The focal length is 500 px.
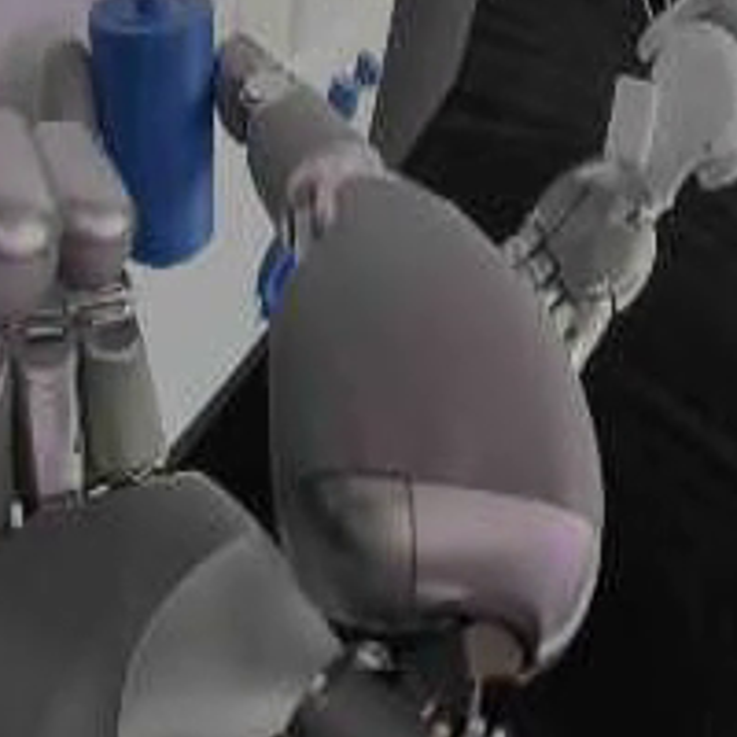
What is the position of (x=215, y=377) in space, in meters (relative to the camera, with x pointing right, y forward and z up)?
(-0.113, 0.367, -0.008)

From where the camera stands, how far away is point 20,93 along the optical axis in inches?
4.13

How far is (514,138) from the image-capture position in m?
1.39

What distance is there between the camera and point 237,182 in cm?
24.7

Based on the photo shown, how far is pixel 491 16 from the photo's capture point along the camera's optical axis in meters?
1.68

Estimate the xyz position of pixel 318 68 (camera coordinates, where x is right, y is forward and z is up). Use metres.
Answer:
(-0.023, 0.270, 0.139)

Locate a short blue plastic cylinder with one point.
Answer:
(152,119)

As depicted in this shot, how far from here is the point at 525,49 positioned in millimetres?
1643

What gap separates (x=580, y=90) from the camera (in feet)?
5.36

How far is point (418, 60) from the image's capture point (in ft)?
1.63

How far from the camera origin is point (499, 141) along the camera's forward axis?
1362 millimetres
